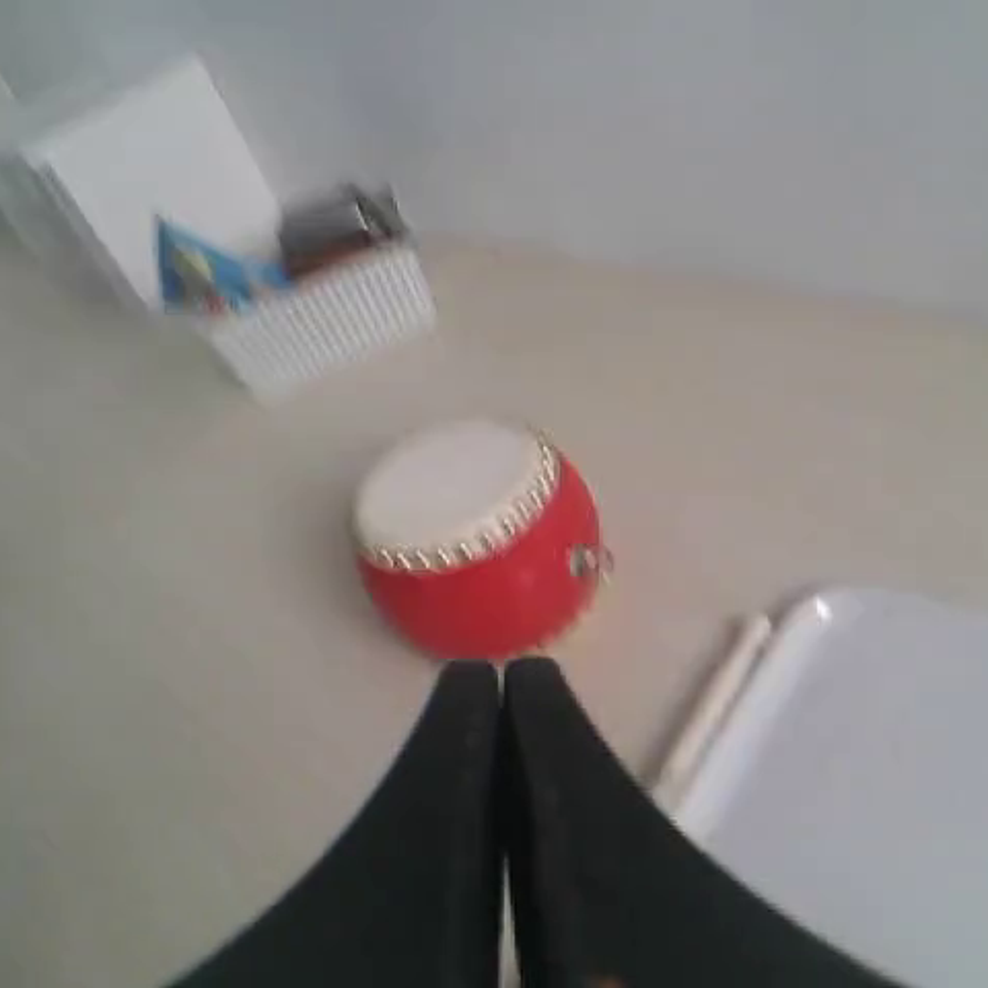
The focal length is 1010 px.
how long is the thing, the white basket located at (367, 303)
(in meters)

0.196 meters

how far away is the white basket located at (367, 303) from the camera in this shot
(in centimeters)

91.7 centimeters

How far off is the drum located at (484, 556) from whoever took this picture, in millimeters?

510 millimeters

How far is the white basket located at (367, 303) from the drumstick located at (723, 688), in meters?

0.538 meters

